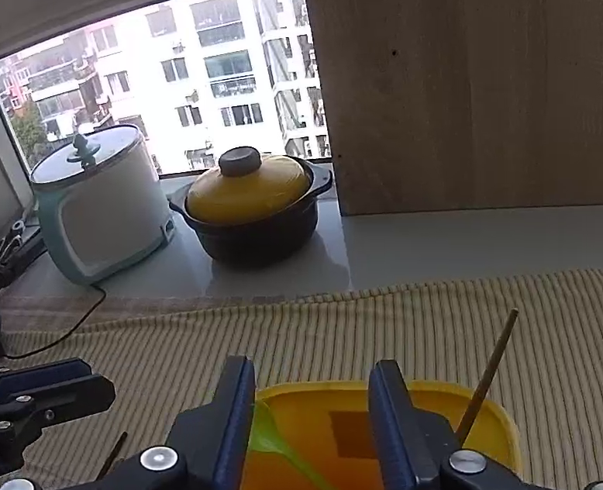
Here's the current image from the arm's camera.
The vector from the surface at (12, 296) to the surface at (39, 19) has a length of 407 mm.
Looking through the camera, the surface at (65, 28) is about 603 mm away.
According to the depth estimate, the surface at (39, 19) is 560 mm from the camera.
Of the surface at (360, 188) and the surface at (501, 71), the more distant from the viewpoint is the surface at (360, 188).
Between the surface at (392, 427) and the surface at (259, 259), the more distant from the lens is the surface at (259, 259).
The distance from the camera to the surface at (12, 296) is 607 mm.
